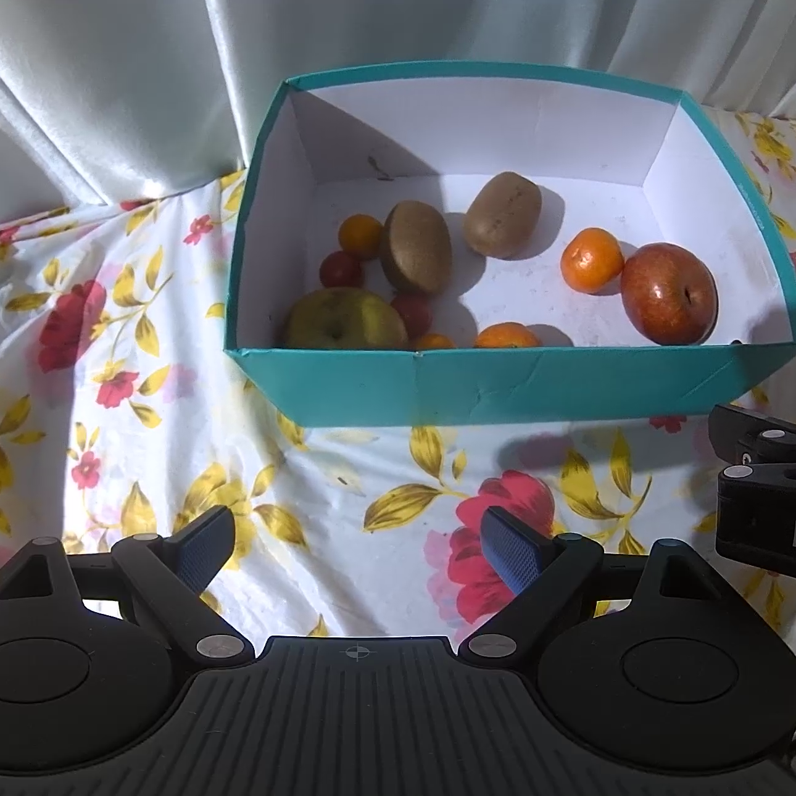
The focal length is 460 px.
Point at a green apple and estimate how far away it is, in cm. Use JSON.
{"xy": [339, 318], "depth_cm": 24.0}
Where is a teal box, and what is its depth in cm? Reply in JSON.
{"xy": [623, 157], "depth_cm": 27.9}
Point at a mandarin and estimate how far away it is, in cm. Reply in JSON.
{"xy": [592, 260], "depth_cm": 24.9}
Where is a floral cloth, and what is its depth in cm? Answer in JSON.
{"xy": [47, 376], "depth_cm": 32.6}
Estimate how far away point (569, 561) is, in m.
0.084
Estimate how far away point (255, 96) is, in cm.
28.4
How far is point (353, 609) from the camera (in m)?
0.242
